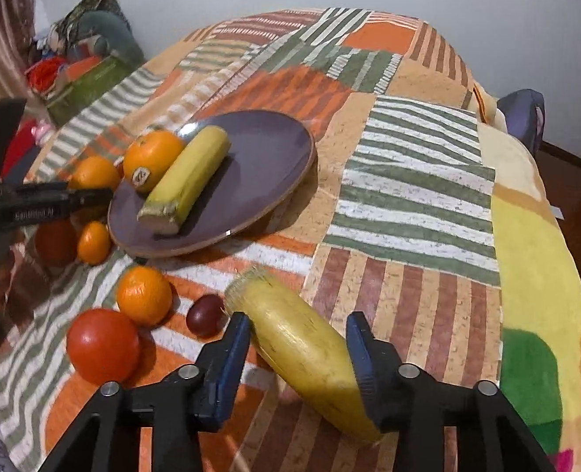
Find a dark plum. Give the pixel, then the depth in cm.
<205, 312>, 14 centimeters
Find the purple plate and give the pixel.
<268, 157>
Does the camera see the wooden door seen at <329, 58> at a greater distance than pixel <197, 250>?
Not in this picture.
